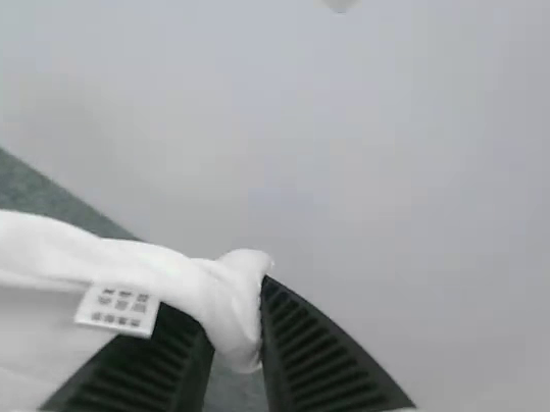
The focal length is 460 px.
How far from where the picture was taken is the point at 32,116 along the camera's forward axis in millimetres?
481

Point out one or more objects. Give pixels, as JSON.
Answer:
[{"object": "label", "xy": [118, 308]}]

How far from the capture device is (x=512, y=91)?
1.280 feet

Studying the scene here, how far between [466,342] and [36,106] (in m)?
0.56

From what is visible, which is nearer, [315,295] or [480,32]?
[480,32]

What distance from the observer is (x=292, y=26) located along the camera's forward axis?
38.8cm

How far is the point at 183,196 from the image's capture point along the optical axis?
51.6 cm

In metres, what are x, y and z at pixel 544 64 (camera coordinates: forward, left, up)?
(0.373, -0.218, 0.114)

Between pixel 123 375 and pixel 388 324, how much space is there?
0.54 meters

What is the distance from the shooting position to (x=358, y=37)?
385 millimetres

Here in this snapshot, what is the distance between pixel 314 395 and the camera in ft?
0.29

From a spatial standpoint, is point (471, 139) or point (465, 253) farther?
point (465, 253)

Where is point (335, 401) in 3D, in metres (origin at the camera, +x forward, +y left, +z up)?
(0.086, -0.011, -0.036)

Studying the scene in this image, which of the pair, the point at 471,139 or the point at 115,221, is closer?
the point at 471,139

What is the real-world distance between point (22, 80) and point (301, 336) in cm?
46.2

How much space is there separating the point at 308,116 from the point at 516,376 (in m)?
0.45

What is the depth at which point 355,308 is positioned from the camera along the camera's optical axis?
57.4 cm

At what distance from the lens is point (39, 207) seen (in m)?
0.48
